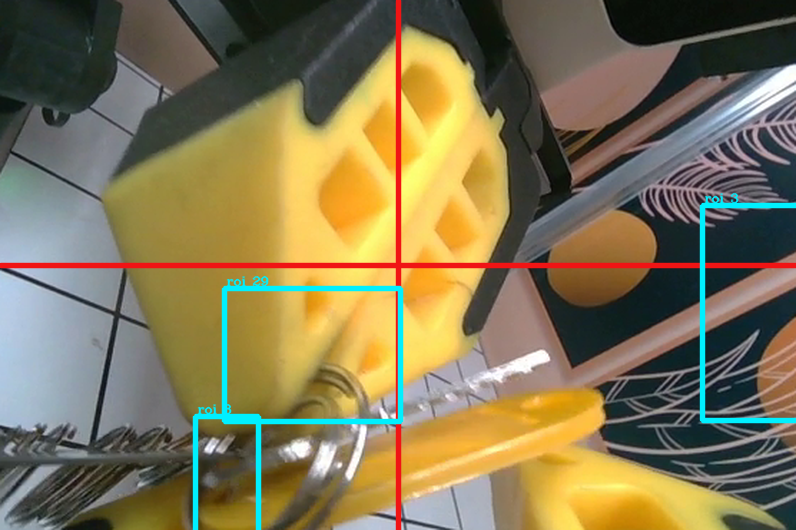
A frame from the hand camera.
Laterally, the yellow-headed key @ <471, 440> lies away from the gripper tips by 0.007 metres to the right.
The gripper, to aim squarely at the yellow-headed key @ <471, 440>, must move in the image up.
